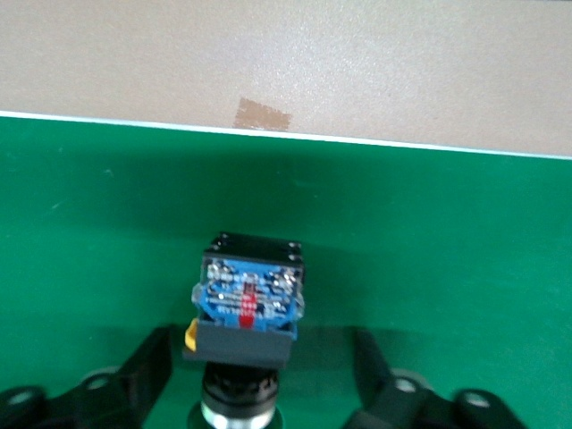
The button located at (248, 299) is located 0.065 m from the end effector's fingertips.
